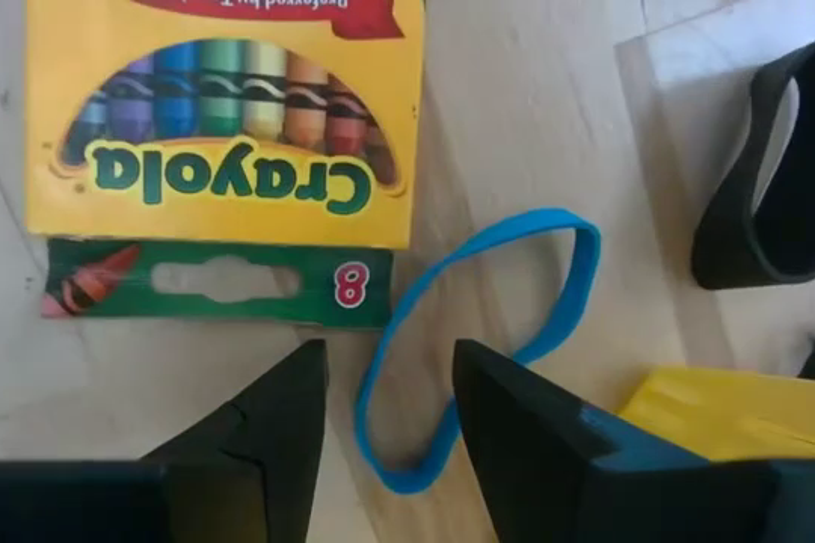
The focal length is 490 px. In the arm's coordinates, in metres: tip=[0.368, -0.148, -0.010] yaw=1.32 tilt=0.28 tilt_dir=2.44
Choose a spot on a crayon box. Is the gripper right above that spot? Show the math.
Crayon box: at (221, 110)
Going straight down, the gripper lands at: (394, 359)
Gap right in the picture ≈ -0.036 m
Gap up in the picture ≈ 0.051 m
Picture right, in the arm's axes = (cos(yaw), sin(yaw)) = (cos(1.32), sin(1.32)) = (0.248, 0.969)
Picture up, in the arm's axes = (-sin(yaw), cos(yaw)) = (-0.969, 0.248)
Move = gap right × picture right + gap up × picture up = -0.036 × (0.248, 0.969) + 0.051 × (-0.969, 0.248) = (-0.058, -0.022) m
Target = tip + move = (0.368, -0.148) + (-0.058, -0.022) = (0.310, -0.170) m
Distance to move = √((-0.058)² + (-0.022)²) = 0.062 m
Lined up (within 0.02 m)? 0.062 ≥ 0.02, so no
